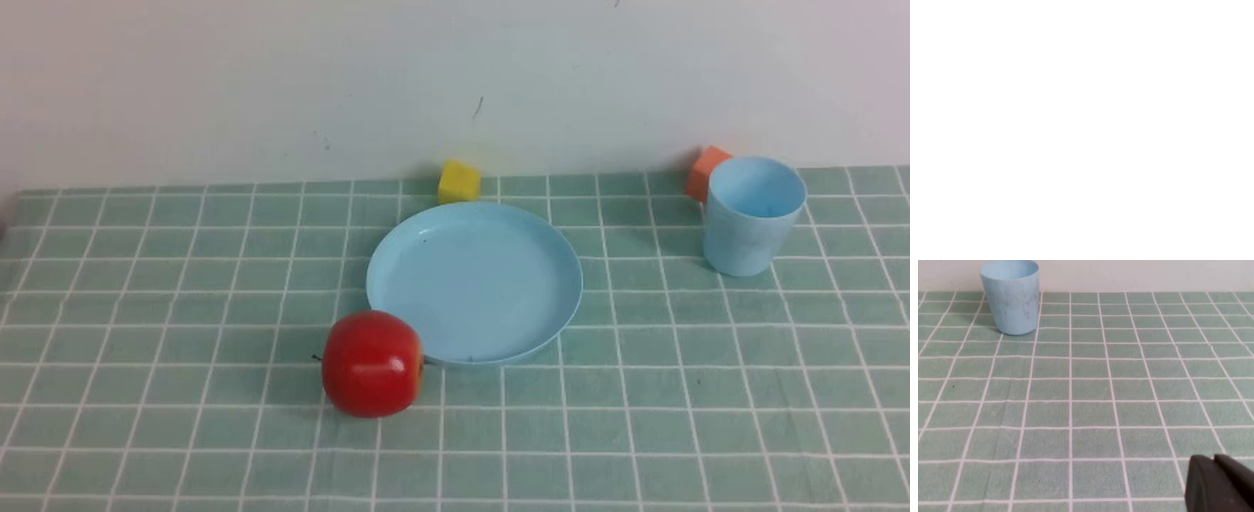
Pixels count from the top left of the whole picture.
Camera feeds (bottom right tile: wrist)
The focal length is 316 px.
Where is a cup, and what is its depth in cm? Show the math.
Pixel: (1011, 295)
Edge pixels: (986, 297), (1039, 297)
Apparent span = 1039 - 986 = 53 px
Actual span: about 7.0 cm
Distance from the camera = focal length * actual span / apparent span = 316 * 7.0 / 53 = 41.7 cm
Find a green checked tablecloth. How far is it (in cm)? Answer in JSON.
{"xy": [1091, 407], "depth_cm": 35.0}
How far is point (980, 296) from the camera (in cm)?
54.0
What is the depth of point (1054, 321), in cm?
48.8
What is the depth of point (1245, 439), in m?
0.328
